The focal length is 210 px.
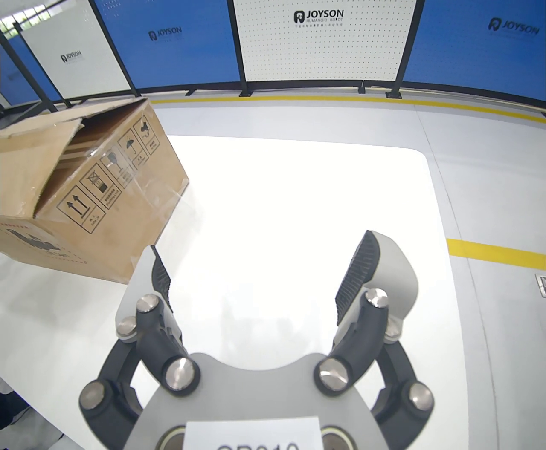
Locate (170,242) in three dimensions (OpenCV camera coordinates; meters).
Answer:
(-0.160, 0.028, 0.342)

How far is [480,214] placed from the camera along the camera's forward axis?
1.017 meters

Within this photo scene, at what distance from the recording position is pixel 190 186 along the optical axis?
41.6 cm

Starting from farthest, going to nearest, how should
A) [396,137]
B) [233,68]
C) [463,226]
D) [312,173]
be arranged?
[233,68]
[396,137]
[463,226]
[312,173]

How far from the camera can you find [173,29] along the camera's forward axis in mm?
1923

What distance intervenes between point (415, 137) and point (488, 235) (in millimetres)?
837

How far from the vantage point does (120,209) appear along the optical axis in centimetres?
24.9

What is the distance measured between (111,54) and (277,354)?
3.485m

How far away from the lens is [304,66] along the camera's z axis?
74.54 inches

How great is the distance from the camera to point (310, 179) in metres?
0.389

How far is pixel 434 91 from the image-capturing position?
1.769 meters

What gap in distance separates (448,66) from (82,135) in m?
2.549

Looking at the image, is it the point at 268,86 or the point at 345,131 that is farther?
the point at 268,86

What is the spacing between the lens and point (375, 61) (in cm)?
170.8

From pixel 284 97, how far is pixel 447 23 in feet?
4.685

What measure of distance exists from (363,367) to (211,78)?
2867 mm

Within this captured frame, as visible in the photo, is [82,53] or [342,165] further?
[82,53]

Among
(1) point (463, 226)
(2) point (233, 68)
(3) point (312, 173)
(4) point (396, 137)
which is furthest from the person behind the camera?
(2) point (233, 68)

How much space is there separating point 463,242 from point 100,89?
13.608ft

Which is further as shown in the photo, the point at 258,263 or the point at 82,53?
the point at 82,53

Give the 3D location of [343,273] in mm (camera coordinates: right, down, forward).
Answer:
(103, 65, 276)

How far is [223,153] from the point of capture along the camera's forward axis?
46.9 centimetres

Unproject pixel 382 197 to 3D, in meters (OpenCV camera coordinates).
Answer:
(0.197, -0.049, 0.344)
